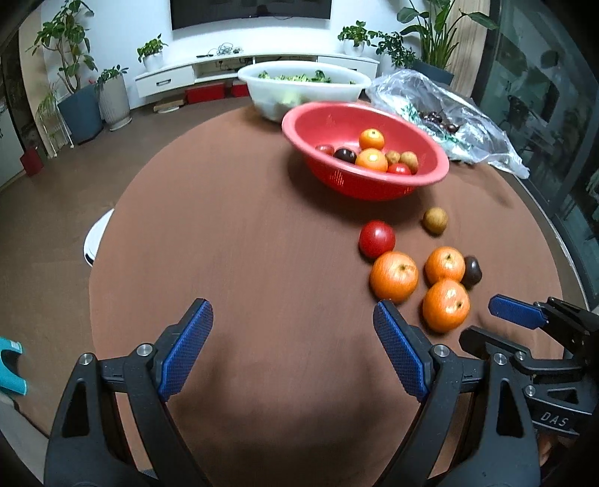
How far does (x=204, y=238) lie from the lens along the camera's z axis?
0.660ft

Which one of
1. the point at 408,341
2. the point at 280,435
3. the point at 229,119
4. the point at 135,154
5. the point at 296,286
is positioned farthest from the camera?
the point at 135,154

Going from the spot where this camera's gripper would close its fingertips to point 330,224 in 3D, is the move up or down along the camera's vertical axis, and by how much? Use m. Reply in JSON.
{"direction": "up", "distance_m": 0.050}

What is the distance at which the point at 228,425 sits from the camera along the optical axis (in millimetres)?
109

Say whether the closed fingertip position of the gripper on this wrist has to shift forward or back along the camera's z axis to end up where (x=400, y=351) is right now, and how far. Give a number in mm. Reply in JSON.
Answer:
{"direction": "back", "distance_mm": 51}

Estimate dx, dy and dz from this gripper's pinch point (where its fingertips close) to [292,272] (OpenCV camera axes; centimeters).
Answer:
(0.1, -0.8, 5.3)

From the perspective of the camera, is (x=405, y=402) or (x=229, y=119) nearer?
(x=405, y=402)

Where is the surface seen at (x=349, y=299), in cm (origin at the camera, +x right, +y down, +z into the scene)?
(4.4, 4.6, 17.1)

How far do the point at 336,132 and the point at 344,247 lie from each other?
188 mm

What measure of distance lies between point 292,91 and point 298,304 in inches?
10.86

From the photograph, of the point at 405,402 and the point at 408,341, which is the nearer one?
the point at 408,341

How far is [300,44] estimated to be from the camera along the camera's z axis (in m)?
1.515

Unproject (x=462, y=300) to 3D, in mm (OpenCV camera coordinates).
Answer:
(126, 45, 133)

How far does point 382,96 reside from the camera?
1.023 feet

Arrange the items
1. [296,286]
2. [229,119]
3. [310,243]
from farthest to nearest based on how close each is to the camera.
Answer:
1. [229,119]
2. [310,243]
3. [296,286]

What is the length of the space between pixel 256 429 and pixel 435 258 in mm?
189

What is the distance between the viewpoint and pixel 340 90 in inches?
10.79

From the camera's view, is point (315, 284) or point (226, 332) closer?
point (226, 332)

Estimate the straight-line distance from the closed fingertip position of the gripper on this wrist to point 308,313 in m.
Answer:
0.039

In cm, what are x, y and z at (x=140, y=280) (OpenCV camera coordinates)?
(-13.3, 3.6, 17.0)

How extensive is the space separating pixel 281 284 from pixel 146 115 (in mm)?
2260

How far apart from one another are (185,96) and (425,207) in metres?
2.152

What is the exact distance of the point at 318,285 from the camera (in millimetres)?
177

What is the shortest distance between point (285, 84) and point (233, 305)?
0.911ft

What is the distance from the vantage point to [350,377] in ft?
0.438

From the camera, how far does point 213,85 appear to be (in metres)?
1.565

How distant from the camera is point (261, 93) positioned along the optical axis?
0.304m
